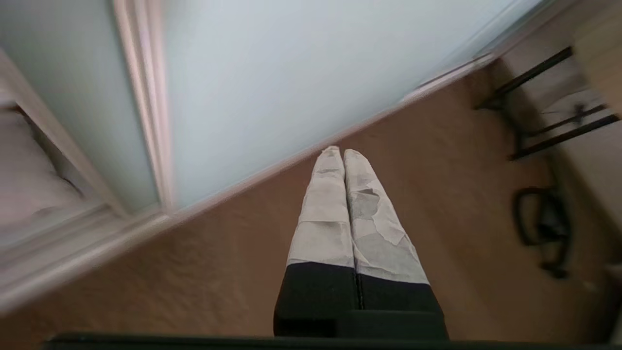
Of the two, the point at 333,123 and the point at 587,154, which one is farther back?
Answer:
point at 587,154
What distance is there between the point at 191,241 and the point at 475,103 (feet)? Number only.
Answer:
4.3
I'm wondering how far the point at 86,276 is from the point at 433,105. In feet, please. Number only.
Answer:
4.3
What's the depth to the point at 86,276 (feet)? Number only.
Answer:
2.4
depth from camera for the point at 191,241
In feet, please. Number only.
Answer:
2.7
